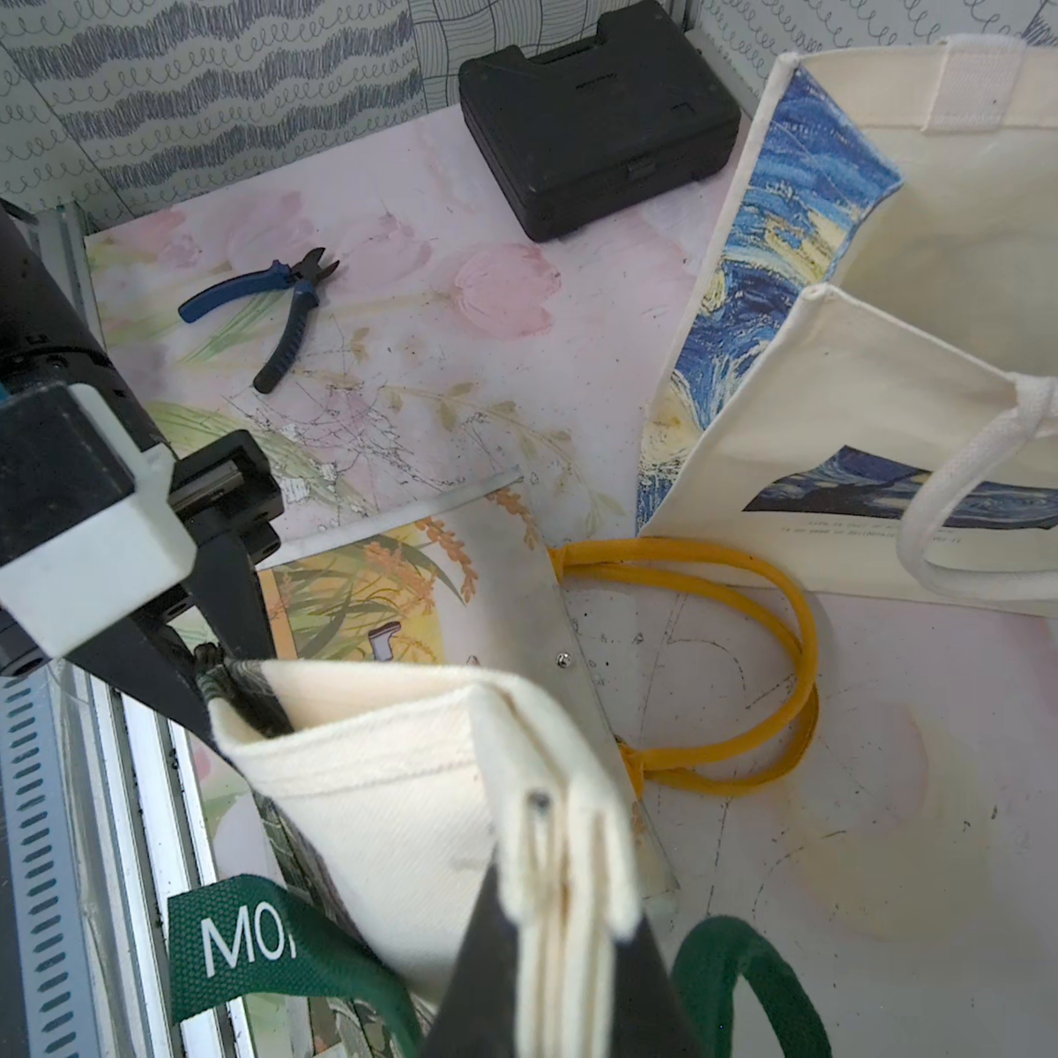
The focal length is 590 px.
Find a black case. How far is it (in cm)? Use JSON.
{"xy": [598, 122], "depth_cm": 55.9}
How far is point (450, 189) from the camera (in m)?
0.62
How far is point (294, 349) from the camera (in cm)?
54.9
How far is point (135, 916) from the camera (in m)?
0.40
